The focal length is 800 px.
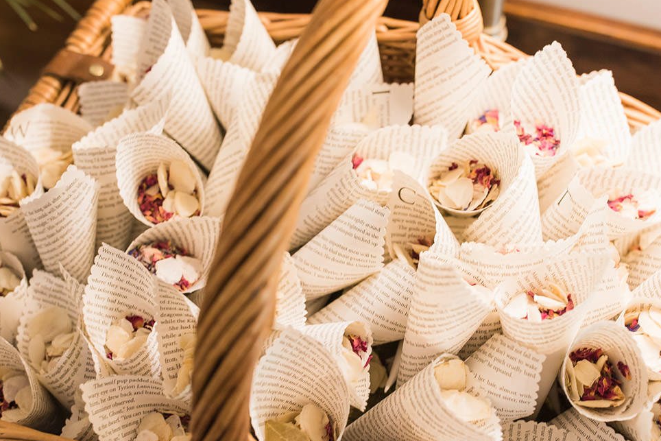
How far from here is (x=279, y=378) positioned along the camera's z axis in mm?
482

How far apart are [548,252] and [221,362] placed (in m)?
0.23

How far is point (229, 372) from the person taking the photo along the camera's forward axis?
37cm

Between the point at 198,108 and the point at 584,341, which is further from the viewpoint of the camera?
the point at 198,108

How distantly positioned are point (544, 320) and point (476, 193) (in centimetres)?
13

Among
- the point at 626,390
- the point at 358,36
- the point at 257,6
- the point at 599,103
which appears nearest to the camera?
the point at 358,36

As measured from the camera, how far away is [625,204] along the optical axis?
561 millimetres

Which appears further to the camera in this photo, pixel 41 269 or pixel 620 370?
pixel 41 269

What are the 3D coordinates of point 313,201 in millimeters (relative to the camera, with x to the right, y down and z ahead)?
(-12, -13, 573)

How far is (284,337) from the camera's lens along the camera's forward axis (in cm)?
47

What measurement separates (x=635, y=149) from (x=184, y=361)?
1.20 ft

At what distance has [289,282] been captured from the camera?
1.71ft

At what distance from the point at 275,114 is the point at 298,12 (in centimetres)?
59

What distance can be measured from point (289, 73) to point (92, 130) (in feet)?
1.08

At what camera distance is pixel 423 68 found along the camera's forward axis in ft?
1.99

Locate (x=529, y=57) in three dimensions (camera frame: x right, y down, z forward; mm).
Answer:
(152, -125, 609)

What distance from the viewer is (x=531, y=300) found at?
505 mm

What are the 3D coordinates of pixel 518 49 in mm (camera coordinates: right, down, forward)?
(207, -188, 873)

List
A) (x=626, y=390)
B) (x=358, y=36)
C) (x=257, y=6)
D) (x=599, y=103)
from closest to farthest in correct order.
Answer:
(x=358, y=36) < (x=626, y=390) < (x=599, y=103) < (x=257, y=6)

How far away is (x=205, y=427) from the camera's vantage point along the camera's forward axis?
394 millimetres

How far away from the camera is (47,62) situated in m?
0.91

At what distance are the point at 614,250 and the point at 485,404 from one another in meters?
0.15

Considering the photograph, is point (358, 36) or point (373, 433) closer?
point (358, 36)
